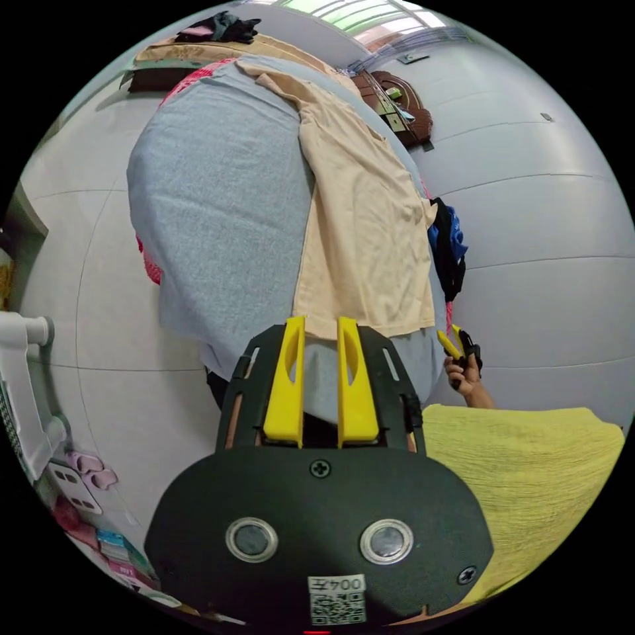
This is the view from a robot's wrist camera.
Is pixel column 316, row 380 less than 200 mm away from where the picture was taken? No.
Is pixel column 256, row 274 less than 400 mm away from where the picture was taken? Yes.
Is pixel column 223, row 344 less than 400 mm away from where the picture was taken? Yes.
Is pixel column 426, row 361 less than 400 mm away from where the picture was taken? No.
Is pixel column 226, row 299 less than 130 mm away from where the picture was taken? No.
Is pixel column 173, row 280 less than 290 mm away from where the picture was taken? Yes.
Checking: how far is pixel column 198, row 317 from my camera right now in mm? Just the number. 166
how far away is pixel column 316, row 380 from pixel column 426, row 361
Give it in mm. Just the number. 519
